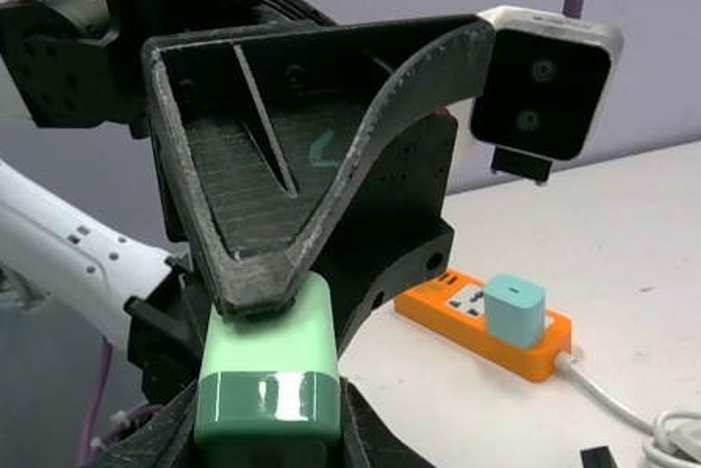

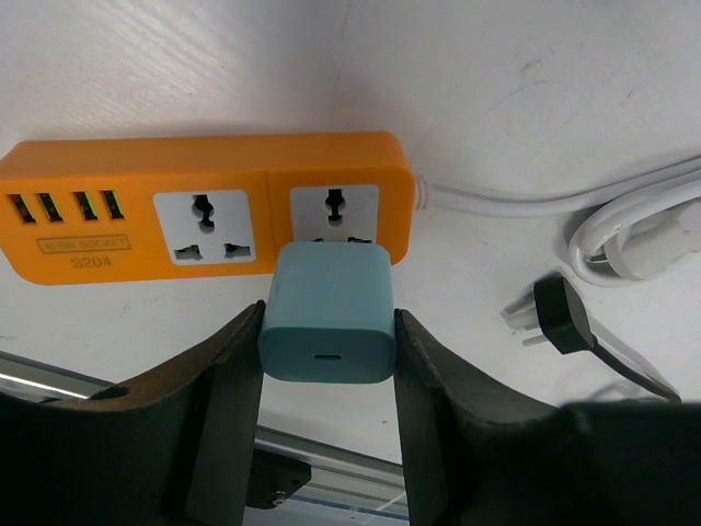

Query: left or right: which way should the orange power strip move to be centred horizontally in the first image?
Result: left
